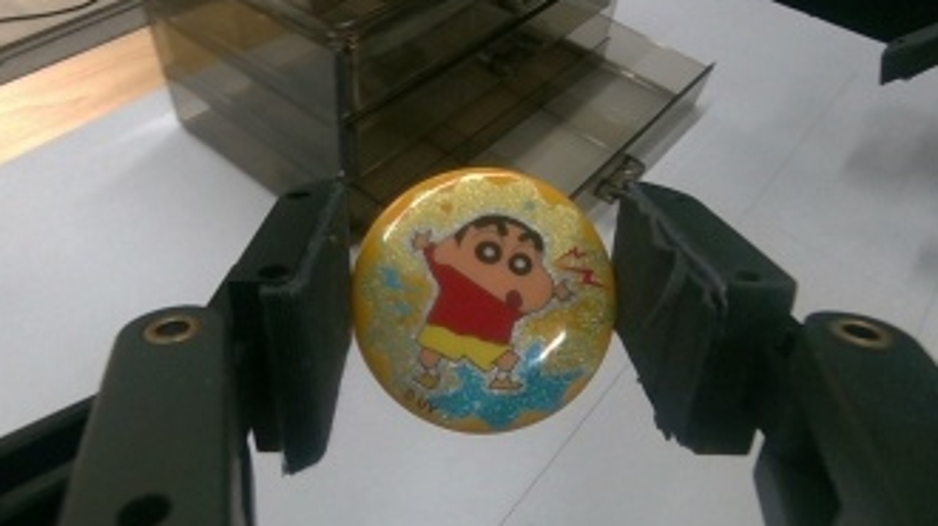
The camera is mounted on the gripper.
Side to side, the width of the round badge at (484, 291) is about 4.0 cm.
